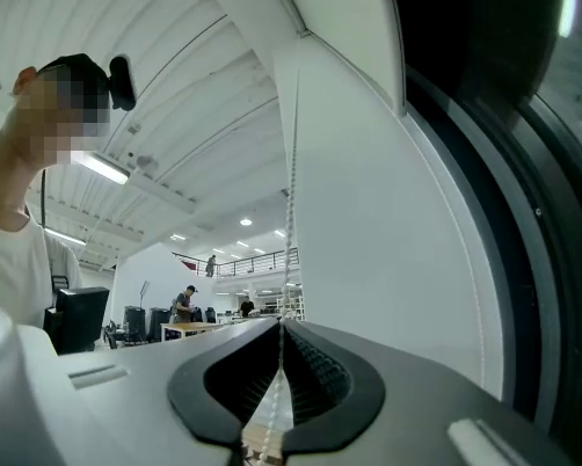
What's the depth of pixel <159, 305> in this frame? Roughly 3.41m from the viewpoint.
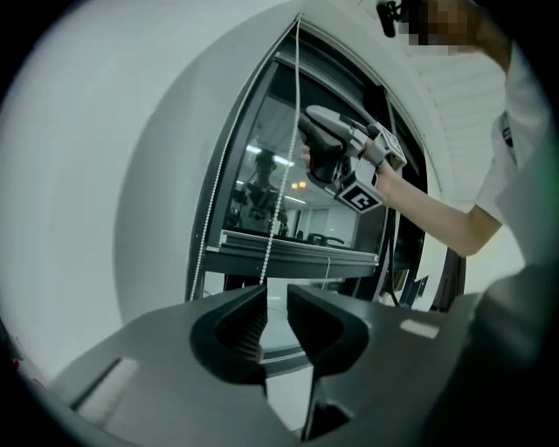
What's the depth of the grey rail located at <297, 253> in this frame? Roughly 0.40m from the viewpoint.
